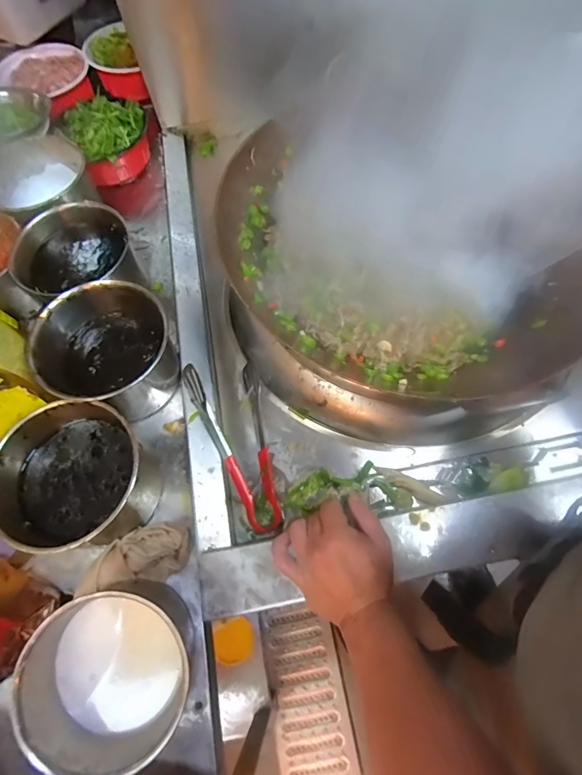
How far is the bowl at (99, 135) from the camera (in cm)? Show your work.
Opposite edges: (104, 95), (104, 187)
Physical size ≈ 15.3 cm
Size in the image = 187 - 95 = 92 px
Focal length ≈ 410 px
Depth = focal length × physical size / size in the image = 410 × 15.3 / 92 = 68.2 cm
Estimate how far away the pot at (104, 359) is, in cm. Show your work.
Opposite edges: (27, 352), (177, 353)
Physical size ≈ 18.8 cm
Size in the image = √((177 - 27)² + (353 - 352)²) = 150 px
Depth = focal length × physical size / size in the image = 410 × 18.8 / 150 = 51.4 cm
